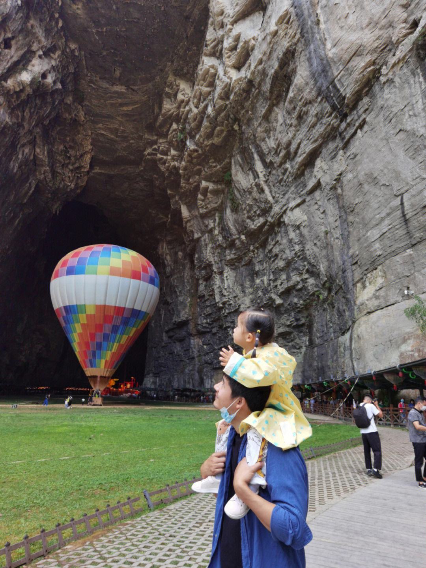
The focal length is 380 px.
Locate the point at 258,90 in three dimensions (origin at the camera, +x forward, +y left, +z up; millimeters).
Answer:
(30516, -3649, 15380)

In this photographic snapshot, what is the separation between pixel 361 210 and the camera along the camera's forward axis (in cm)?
2259

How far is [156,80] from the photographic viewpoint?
135 ft

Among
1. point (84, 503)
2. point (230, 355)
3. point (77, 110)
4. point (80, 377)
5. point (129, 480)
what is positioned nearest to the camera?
point (230, 355)

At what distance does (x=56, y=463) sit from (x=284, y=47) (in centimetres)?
2879

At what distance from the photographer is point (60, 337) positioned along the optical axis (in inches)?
2482

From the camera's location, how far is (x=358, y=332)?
22.2 metres

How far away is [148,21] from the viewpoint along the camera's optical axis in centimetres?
3694

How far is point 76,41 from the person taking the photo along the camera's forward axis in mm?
37750

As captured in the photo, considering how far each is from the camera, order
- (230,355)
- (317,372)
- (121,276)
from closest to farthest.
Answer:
(230,355) → (317,372) → (121,276)

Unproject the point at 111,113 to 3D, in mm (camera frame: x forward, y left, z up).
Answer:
(43031, 11374, 19126)

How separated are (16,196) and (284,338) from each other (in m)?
29.4

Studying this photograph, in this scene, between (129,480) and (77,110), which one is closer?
(129,480)

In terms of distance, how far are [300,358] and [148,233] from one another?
112 feet

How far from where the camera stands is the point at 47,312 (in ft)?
200

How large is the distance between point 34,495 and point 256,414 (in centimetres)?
658

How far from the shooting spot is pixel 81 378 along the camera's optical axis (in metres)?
72.5

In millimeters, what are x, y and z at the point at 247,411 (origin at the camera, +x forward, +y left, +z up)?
(2143, -192, -713)

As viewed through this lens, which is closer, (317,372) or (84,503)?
(84,503)

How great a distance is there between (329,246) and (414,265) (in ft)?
24.0

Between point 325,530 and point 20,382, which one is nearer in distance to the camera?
point 325,530

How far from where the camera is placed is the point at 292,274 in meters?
30.6

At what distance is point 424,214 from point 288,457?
19993 mm
